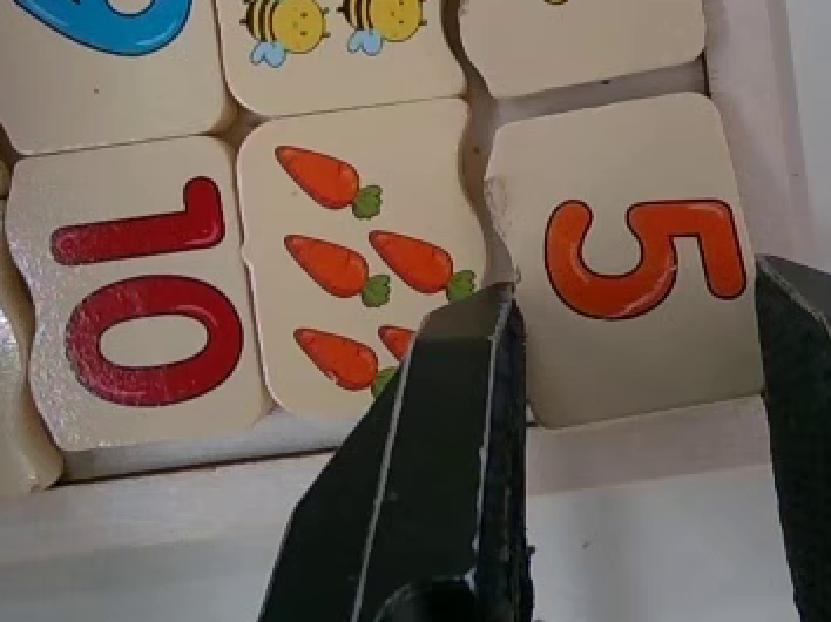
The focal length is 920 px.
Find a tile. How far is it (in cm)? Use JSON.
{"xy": [616, 212], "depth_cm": 10.2}
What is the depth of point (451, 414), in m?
0.07
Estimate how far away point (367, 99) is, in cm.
10.7
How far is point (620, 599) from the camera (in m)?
0.12
